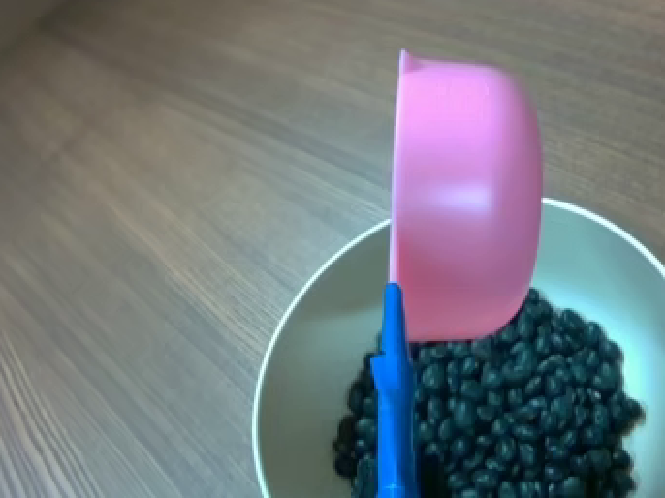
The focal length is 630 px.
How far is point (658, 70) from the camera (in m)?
0.40
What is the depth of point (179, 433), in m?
0.39
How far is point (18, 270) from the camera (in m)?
0.52
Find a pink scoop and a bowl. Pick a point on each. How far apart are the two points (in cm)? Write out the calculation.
Pink scoop: pixel (466, 165), depth ≈ 13.6 cm
Bowl: pixel (600, 276), depth ≈ 25.6 cm
Gap in the image plane ≈ 6.8 cm
Depth gap = 25.6 − 13.6 = 12.0 cm
Straight-line distance = √(gap in the image plane² + depth gap²) = √(6.8² + 12.0²) = 13.8 cm
